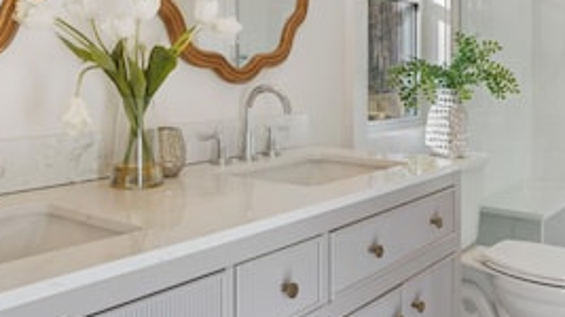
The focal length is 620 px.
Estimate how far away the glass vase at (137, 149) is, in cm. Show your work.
Edge pixels: (143, 117), (143, 189)
Actual size ≈ 14.7 cm
Size in pixels = 189 − 117 = 72 px
Depth = focal length × actual size ÷ size in pixels = 620 × 14.7 ÷ 72 = 126.6 cm
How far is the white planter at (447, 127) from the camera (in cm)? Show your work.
Edge pixels: (447, 88), (442, 157)
Actual size ≈ 26.7 cm
Size in pixels = √((447 − 442)² + (157 − 88)²) = 69 px
Depth = focal length × actual size ÷ size in pixels = 620 × 26.7 ÷ 69 = 239.9 cm
